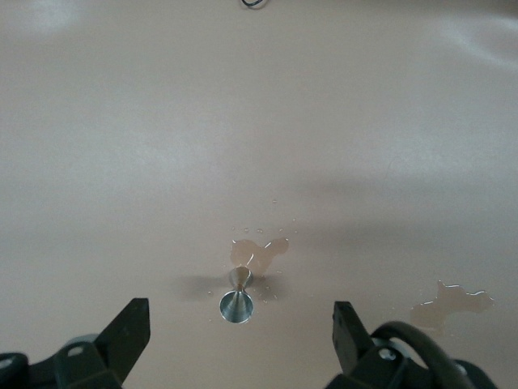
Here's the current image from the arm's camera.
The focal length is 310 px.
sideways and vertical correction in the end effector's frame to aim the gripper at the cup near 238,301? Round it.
Left: 0.02 m, down: 0.11 m
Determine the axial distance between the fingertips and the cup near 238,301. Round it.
0.27 m
